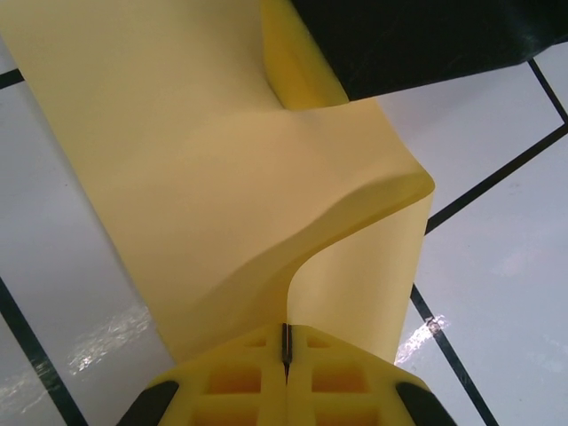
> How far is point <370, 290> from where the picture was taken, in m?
Somewhere near 0.10 metres.
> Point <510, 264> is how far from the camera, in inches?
5 inches.
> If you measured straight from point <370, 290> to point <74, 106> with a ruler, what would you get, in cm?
Looks like 10 centimetres.
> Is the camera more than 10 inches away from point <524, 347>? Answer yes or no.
No
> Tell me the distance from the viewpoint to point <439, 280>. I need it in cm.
That's 12 centimetres.
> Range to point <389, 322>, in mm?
I'd estimate 100 millimetres.
